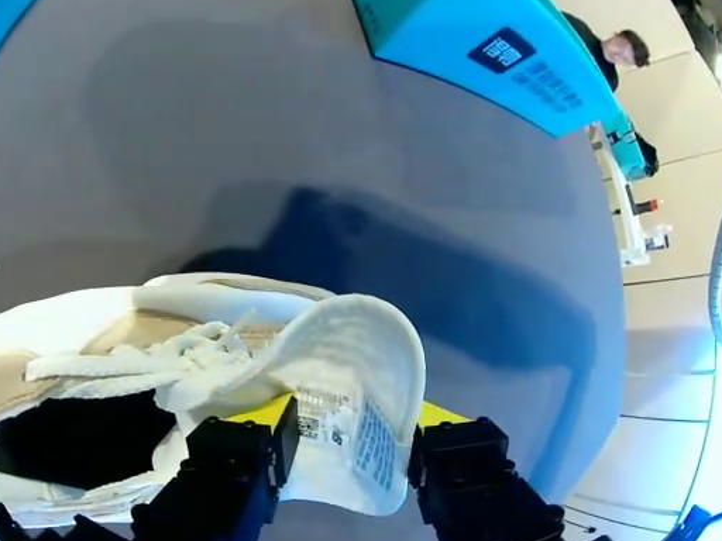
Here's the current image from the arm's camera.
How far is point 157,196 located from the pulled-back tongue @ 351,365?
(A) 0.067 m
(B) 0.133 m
(B)
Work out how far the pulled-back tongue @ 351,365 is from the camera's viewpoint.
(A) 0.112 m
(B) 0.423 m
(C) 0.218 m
(A)
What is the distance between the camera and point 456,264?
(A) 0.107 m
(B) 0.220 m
(B)
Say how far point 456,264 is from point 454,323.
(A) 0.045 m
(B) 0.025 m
(A)
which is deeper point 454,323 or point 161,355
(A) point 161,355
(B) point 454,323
(B)
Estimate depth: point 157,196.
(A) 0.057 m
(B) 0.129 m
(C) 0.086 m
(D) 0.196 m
(B)
